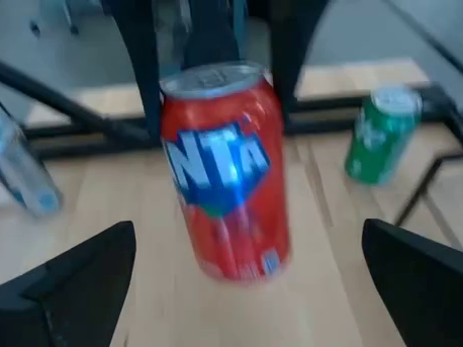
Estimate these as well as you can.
- Is the green can at a distance of less than 20 in from the tips of the gripper fingers? Format: JSON
- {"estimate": true}
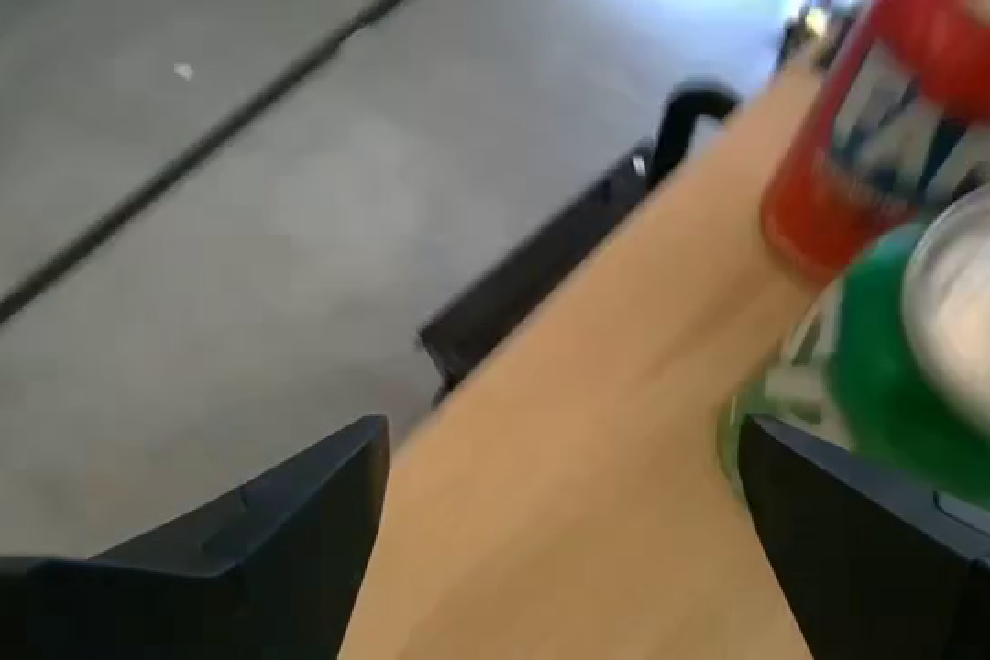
- Is the green Sprite can at x=926, y=365 at a distance of less than 7 in from the tips of the gripper fingers? Format: JSON
- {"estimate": true}
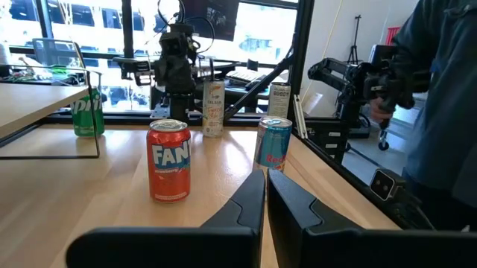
- Is the blue can at a distance of less than 7 in from the tips of the gripper fingers? Format: JSON
- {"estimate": false}
